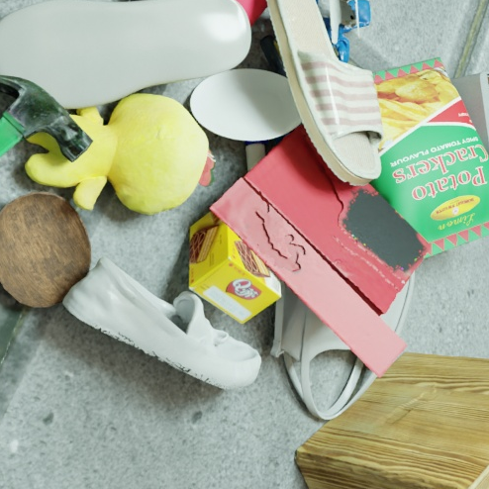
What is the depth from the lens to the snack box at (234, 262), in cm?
100.6
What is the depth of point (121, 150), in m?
0.906
